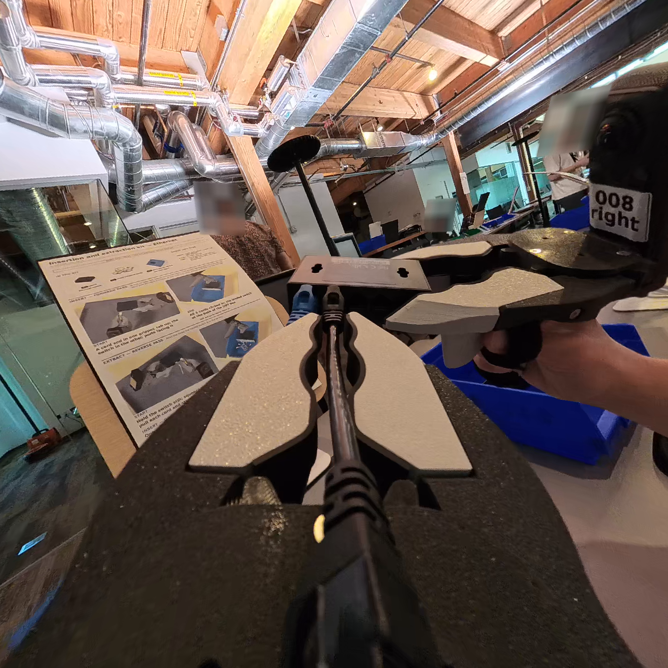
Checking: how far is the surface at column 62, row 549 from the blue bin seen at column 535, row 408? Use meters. 3.00 m
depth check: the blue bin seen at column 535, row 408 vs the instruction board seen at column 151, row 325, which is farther The instruction board
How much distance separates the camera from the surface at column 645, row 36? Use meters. 3.71 m
